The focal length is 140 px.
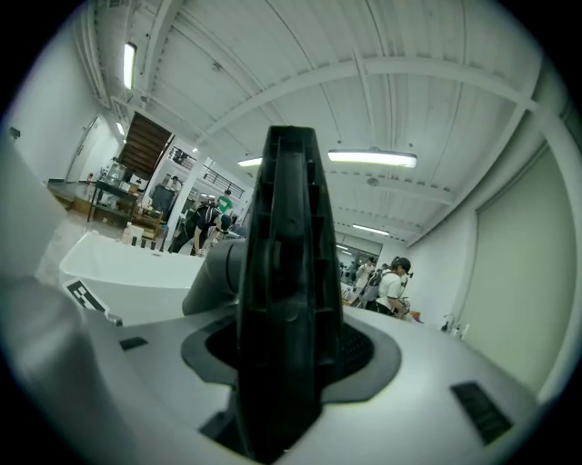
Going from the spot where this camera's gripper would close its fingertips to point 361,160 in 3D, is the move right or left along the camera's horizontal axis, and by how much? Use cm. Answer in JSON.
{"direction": "right", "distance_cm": 95.3}

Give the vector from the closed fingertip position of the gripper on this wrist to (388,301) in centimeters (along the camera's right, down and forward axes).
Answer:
(112.1, 72.9, 119.3)

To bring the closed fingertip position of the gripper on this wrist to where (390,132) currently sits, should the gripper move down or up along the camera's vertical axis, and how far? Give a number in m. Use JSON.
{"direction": "up", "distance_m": 1.361}

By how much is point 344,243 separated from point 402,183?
312.3 centimetres

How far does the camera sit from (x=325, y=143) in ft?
6.620

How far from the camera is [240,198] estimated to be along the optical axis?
529.7cm

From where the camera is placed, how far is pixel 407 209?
9.009 ft

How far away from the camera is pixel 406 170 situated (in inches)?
68.47

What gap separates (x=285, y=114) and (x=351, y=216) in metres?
3.720

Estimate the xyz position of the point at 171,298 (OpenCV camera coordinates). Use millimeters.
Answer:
(-854, 455, 735)

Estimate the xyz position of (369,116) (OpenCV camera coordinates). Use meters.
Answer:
(0.823, -1.251, 1.077)

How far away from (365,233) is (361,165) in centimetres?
285.6

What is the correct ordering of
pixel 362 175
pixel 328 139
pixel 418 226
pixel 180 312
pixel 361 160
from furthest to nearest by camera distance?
1. pixel 418 226
2. pixel 362 175
3. pixel 328 139
4. pixel 361 160
5. pixel 180 312

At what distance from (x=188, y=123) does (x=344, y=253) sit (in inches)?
237.24

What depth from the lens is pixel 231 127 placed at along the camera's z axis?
230.3 centimetres

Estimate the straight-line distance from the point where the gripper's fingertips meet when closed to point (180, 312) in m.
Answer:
1.236

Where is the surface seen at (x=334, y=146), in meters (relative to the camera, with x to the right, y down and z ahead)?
(0.704, -1.470, 2.022)

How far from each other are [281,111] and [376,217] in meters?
3.875

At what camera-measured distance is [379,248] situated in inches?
164.00

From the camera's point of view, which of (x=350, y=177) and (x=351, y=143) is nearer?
(x=351, y=143)

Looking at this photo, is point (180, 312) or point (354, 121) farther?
point (354, 121)

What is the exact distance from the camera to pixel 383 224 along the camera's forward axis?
383.9 cm

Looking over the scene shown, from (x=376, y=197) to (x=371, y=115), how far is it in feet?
7.524

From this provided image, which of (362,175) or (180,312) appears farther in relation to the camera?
(362,175)

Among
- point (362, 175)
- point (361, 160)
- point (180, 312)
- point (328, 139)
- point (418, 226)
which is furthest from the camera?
point (418, 226)

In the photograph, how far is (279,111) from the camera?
163.7cm

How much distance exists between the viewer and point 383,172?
2.066m
